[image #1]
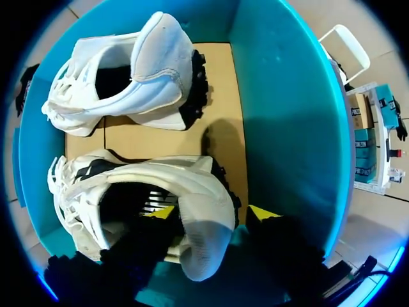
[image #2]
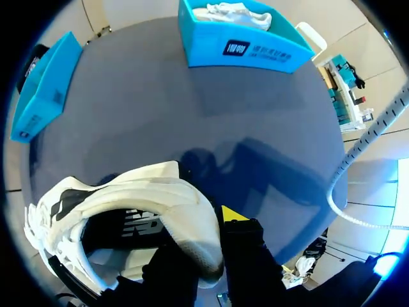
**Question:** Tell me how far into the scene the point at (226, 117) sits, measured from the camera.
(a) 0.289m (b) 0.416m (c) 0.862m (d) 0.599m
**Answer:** a

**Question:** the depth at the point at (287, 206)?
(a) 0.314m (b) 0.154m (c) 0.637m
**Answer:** a

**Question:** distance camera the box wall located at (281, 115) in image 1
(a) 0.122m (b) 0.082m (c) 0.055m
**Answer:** b

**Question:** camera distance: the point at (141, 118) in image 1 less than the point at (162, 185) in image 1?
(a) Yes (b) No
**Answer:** b

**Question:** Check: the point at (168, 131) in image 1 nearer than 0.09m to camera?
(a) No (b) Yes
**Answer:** a

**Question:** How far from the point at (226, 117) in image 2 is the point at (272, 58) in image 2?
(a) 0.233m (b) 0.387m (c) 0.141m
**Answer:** a

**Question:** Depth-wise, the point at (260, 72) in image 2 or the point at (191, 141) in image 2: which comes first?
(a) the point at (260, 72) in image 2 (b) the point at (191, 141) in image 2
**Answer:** b

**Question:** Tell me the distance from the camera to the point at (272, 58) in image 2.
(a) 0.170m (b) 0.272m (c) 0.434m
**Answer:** b

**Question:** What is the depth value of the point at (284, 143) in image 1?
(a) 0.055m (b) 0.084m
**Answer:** b

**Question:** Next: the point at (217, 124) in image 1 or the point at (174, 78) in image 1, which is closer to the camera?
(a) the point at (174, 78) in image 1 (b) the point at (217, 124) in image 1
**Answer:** a

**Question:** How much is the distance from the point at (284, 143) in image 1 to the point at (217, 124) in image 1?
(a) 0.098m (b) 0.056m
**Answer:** a

